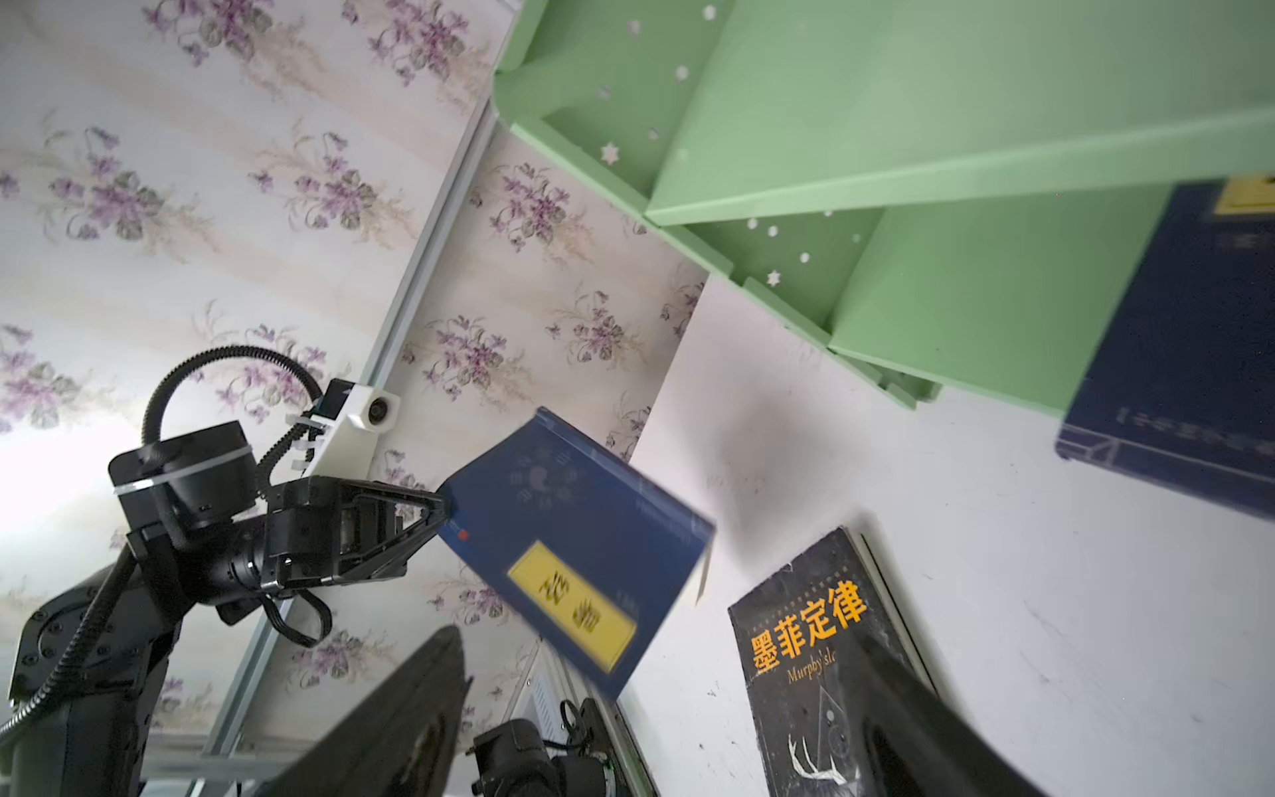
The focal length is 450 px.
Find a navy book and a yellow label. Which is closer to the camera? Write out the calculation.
Navy book: at (586, 546), depth ≈ 33.0 cm
Yellow label: at (586, 616), depth ≈ 29.8 cm
Compare the depths: 29.8 < 33.0
Closer to the camera: yellow label
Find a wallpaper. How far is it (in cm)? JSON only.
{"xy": [228, 142], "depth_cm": 52.6}
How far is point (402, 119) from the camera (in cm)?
58.9
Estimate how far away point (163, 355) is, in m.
0.54
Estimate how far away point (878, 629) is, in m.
0.31
